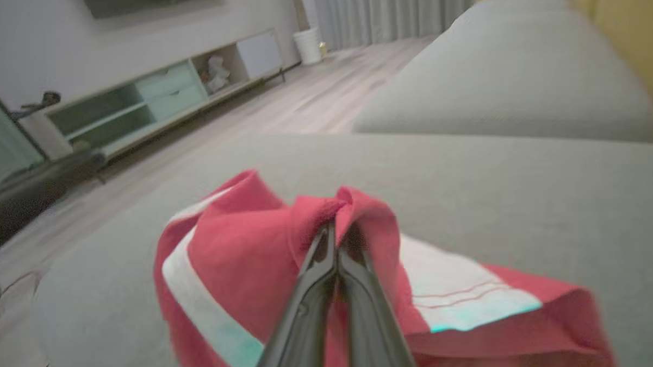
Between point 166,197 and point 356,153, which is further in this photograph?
point 166,197

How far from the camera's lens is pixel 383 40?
12.055 ft

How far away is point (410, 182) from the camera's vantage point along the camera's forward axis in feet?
0.961

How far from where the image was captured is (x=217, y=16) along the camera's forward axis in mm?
2650

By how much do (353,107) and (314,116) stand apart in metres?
0.258

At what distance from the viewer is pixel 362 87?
2121 mm

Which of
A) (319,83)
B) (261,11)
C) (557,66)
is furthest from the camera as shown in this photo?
(261,11)

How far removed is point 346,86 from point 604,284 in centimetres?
224.6

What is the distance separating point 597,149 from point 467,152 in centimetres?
13.1

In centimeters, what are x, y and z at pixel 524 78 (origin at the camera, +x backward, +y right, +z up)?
(-51.5, 38.4, 20.3)

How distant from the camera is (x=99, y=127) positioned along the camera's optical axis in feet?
5.951

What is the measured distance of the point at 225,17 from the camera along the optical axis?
2724 millimetres

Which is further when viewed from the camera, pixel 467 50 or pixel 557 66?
pixel 467 50

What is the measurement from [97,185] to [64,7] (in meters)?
1.171

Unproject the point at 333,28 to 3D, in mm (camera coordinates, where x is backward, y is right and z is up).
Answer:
(-3938, 95, 2179)

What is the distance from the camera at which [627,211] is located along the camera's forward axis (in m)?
0.190

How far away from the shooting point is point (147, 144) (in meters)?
2.272
